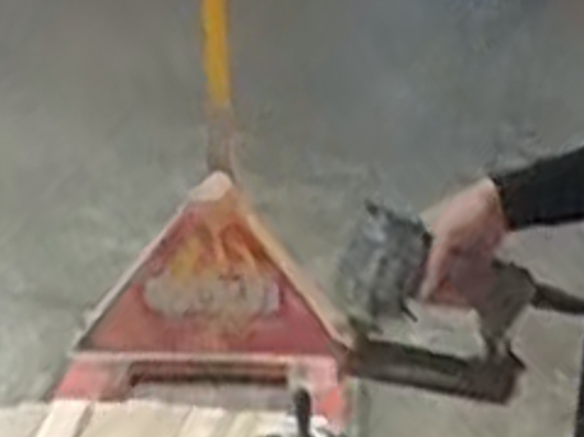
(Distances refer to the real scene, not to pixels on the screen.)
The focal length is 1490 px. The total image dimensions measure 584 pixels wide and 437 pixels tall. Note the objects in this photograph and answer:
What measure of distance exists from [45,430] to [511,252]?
1.35m

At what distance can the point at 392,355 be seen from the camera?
59.18 inches

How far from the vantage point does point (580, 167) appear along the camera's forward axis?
1.34 metres

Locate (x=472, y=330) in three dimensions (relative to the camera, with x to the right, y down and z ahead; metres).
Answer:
(0.186, 0.116, 1.528)

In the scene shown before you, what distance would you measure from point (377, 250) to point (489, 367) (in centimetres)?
21.1

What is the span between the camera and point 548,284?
148.9 centimetres

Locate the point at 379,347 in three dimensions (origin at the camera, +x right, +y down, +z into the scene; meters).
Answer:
(0.088, 0.130, 1.491)

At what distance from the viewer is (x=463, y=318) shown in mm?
1528

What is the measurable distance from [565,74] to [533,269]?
20.4 cm

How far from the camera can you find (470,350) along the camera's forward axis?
1532 mm

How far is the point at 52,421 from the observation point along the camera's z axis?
262.4 cm

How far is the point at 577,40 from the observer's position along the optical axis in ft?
4.40

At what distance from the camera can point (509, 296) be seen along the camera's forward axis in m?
1.52

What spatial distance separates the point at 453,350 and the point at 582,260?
181 millimetres

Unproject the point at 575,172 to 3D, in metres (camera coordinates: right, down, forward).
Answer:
(0.259, -0.043, 1.352)

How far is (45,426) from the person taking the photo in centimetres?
260.4

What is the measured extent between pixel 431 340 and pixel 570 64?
12.86 inches
